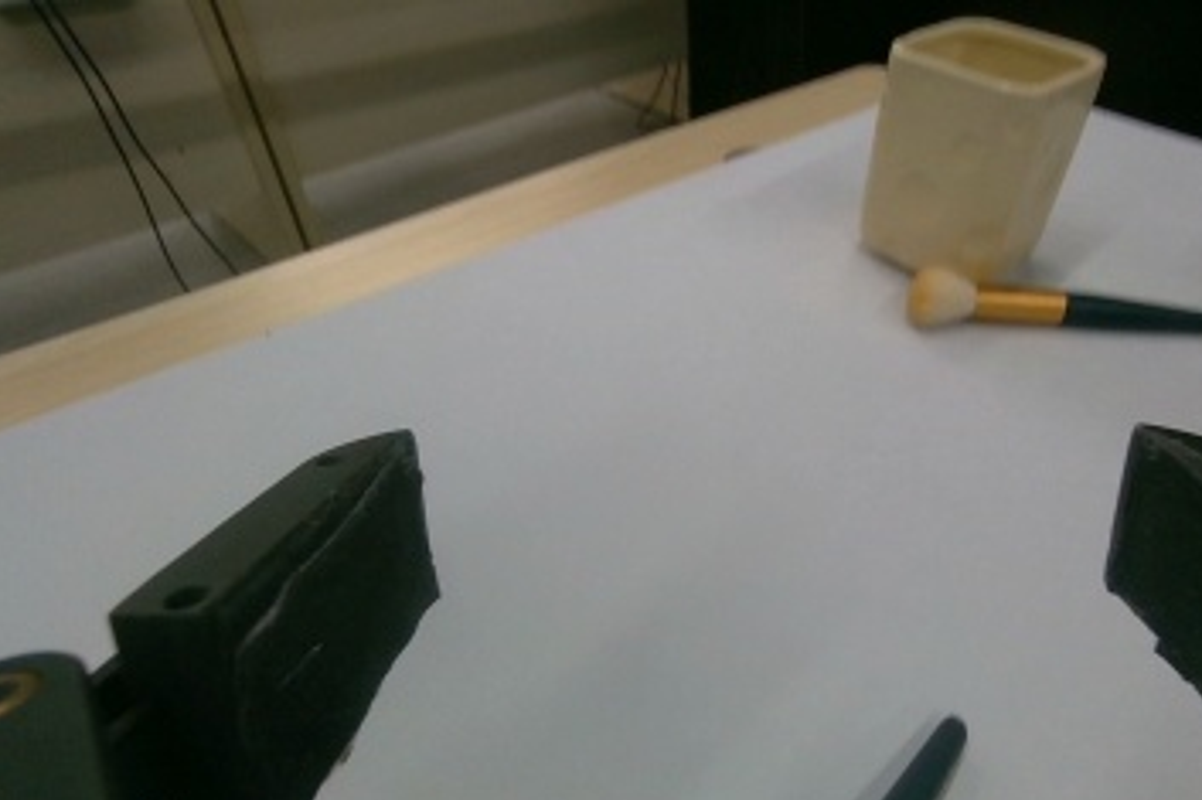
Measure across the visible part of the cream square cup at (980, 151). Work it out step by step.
Physical span ≈ 9.3 cm
Edges: (878, 126), (1063, 172)
Span in pixels = √((1063 − 878)² + (172 − 126)²) = 191 px
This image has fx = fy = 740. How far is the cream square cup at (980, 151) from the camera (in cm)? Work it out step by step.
Depth = focal length × physical span / span in pixels = 740 × 9.3 / 191 = 36.0 cm
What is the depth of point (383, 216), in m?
1.522
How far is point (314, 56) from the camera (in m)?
1.273
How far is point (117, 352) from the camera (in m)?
0.372
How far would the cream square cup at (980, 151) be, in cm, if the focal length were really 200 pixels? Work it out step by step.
Depth = focal length × physical span / span in pixels = 200 × 9.3 / 191 = 9.7 cm
